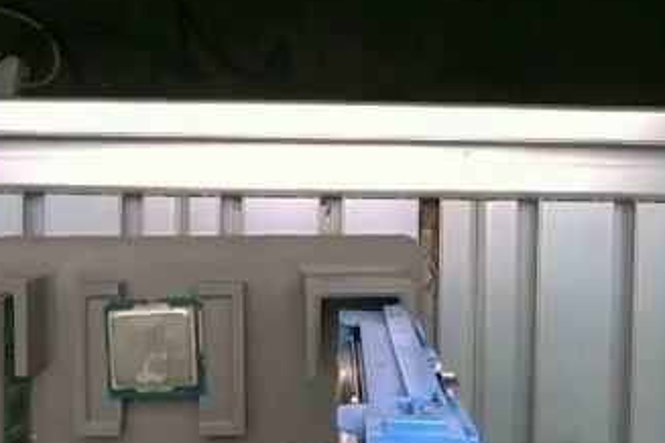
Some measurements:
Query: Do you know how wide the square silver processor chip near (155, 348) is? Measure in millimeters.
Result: 35 mm
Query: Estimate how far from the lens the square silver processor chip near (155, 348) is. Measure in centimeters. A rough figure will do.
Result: 30 cm
